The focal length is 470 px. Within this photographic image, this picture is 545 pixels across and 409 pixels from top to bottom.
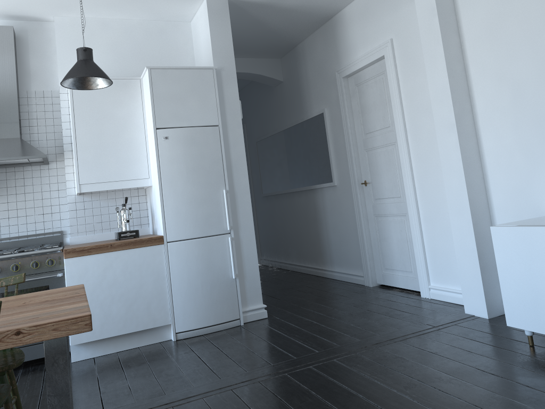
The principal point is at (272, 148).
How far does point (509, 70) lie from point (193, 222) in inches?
110

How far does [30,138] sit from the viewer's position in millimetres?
4480

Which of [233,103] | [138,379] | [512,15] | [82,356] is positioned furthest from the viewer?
[233,103]

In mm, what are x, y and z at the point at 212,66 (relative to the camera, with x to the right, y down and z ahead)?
(-579, -795, 4531)

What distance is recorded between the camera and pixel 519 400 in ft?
7.17

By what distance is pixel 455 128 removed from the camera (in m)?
3.64

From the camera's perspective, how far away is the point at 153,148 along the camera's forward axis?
417 centimetres

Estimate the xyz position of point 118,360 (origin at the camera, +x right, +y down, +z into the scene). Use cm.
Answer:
(-117, 161, 358)

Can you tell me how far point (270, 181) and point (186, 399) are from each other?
16.1ft

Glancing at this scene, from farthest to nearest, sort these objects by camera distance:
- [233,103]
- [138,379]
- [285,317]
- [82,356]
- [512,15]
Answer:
[233,103] > [285,317] > [82,356] > [512,15] > [138,379]

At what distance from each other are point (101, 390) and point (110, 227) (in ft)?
5.83

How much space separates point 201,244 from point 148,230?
81 centimetres

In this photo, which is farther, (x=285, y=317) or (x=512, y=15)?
(x=285, y=317)

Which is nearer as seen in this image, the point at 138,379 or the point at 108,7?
the point at 138,379

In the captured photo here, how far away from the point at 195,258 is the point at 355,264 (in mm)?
2157

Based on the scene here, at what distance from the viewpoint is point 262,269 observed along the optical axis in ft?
24.4

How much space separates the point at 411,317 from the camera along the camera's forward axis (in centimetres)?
378

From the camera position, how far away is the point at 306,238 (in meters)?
6.49

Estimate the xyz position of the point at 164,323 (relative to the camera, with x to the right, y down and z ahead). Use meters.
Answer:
(-0.90, 1.46, 3.91)

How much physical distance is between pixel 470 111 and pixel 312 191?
2881 millimetres

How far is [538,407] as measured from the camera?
2.10 m

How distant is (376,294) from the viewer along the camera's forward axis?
4744mm

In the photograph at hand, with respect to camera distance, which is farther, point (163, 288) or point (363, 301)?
point (363, 301)
